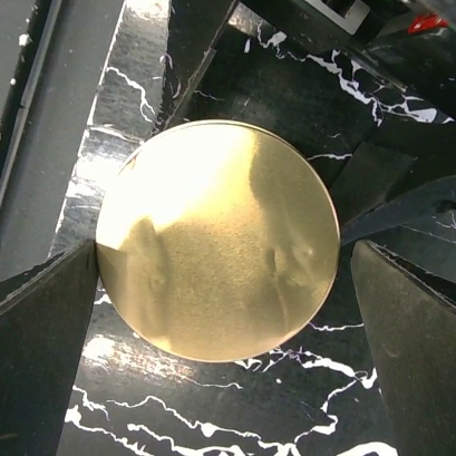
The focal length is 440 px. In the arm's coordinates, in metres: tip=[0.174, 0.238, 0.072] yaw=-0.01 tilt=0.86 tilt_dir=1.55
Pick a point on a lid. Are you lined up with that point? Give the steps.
Lid: pixel (216, 239)
Going straight down, the gripper lands at: (224, 250)
Offset right in the image ≈ -0.002 m
Offset up in the image ≈ 0.004 m
Image right, in the arm's axes = (cos(yaw), sin(yaw)) = (cos(-0.01), sin(-0.01)) = (1.000, -0.010)
Image up, in the arm's axes = (-sin(yaw), cos(yaw)) = (0.010, 1.000)
Move = offset right × image right + offset up × image up = -0.002 × (1.000, -0.010) + 0.004 × (0.010, 1.000) = (-0.002, 0.004) m
Goal = tip + move = (0.174, 0.238) + (-0.002, 0.004) = (0.172, 0.242) m
Length of the move = √((-0.002)² + 0.004²) = 0.004 m
Lined up (within 0.02 m)? 0.004 < 0.02, so yes
